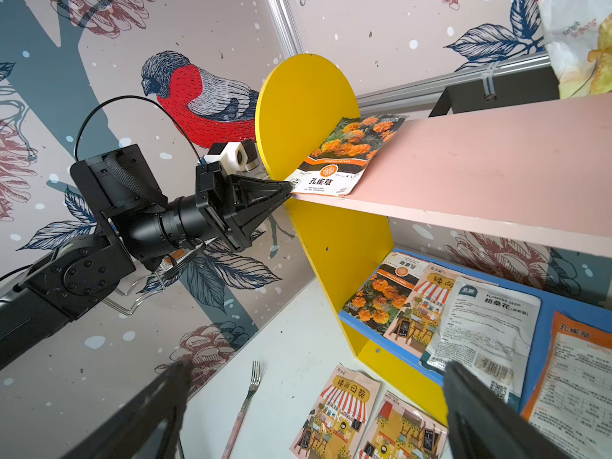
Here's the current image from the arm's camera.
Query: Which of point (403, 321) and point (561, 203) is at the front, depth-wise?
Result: Point (561, 203).
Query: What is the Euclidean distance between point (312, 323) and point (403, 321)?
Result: 12.5 inches.
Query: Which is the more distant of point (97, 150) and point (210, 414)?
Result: Point (210, 414).
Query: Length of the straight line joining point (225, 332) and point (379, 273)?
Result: 19.3 inches.
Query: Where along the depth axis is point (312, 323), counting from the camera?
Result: 27.2 inches.
